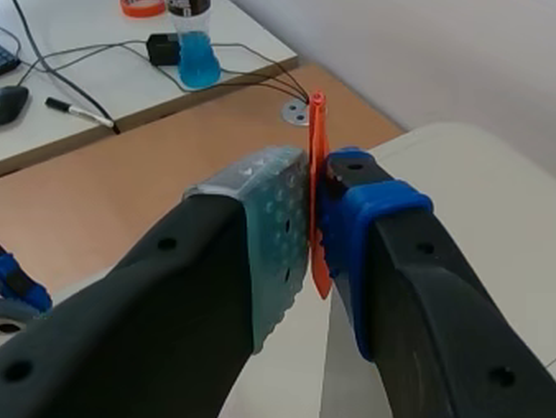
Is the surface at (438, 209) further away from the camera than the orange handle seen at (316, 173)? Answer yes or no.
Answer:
yes
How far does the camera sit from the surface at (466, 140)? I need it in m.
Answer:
approximately 0.639m
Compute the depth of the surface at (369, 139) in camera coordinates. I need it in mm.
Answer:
approximately 1006mm
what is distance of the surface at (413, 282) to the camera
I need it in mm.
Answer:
approximately 82mm
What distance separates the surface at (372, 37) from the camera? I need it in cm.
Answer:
approximately 98.3cm
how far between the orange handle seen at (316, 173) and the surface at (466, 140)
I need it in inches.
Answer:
approximately 21.5in
